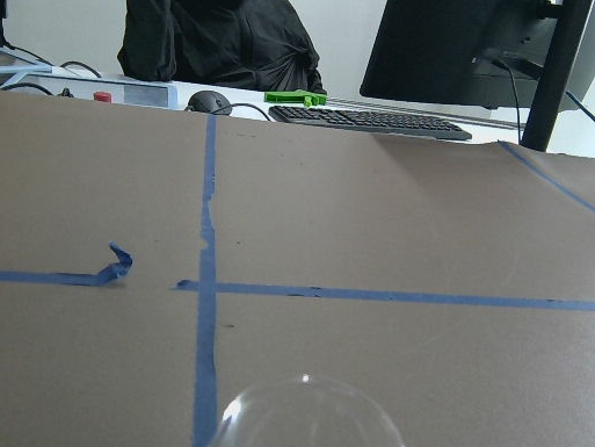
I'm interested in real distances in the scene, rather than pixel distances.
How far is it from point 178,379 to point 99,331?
52 millimetres

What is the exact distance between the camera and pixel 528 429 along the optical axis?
0.252m

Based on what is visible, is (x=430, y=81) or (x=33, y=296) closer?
(x=33, y=296)

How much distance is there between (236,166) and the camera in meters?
0.515

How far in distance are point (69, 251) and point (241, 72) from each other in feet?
3.791

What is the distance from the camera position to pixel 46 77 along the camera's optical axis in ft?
3.351

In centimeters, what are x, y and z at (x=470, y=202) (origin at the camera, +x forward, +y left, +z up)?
(52.7, -17.0, 2.1)

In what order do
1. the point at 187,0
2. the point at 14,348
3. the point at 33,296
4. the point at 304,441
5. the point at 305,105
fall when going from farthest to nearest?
1. the point at 187,0
2. the point at 305,105
3. the point at 33,296
4. the point at 14,348
5. the point at 304,441

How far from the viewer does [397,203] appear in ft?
1.613

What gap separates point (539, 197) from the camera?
574mm

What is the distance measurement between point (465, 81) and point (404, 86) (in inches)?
4.57

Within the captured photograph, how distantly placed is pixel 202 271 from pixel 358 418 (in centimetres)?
13.8

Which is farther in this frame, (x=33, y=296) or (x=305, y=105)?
(x=305, y=105)

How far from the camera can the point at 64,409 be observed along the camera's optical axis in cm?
21.9

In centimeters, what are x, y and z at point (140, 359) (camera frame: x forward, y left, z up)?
(25.2, 7.3, -6.3)

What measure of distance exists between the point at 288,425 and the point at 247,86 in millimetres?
1263

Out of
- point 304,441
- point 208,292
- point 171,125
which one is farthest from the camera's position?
point 171,125

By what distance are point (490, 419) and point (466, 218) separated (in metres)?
0.257

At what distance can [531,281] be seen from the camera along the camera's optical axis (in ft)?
1.279

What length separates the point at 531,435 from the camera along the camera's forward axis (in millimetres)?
247

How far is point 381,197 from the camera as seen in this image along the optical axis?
0.498 m

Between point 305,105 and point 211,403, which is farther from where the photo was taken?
point 305,105

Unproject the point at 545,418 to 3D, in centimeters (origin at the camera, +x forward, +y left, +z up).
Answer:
(25.9, -11.9, -9.3)
